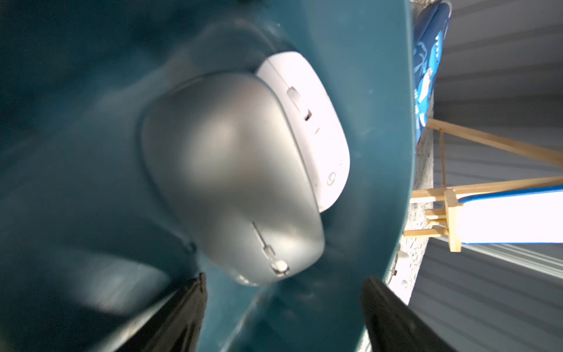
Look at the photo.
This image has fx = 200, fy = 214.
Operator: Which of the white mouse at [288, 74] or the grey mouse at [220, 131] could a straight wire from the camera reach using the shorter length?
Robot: the grey mouse
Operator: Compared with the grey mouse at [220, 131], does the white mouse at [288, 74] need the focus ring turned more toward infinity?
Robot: yes
